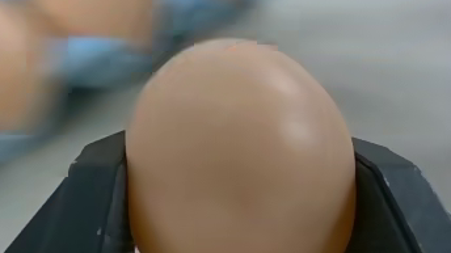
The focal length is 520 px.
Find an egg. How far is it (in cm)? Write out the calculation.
Location: (239, 143)
Edges: (127, 176), (354, 176)
Size in the image = 354 − 127 = 227 px
True size ≈ 3.6 cm
Distance from the camera = focal length × true size / size in the image = 520 × 3.6 / 227 = 8.2 cm
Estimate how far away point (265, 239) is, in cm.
7.6
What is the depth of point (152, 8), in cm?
17.8
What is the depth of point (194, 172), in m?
0.077
